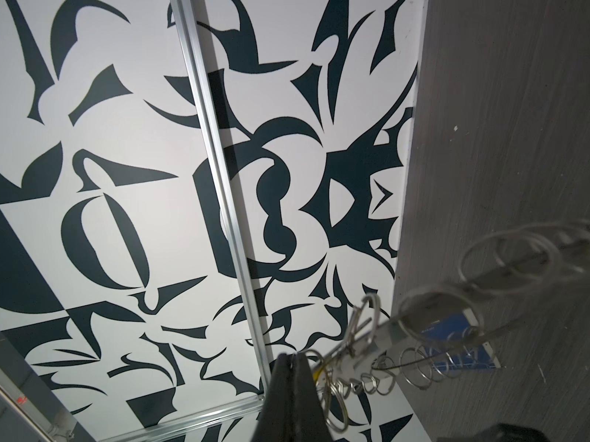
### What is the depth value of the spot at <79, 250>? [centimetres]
49.9

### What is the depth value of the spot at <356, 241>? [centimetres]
65.3

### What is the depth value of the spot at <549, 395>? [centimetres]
34.0

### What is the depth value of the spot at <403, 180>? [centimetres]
60.4

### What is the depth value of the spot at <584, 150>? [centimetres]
26.8

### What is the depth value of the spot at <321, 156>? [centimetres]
54.4

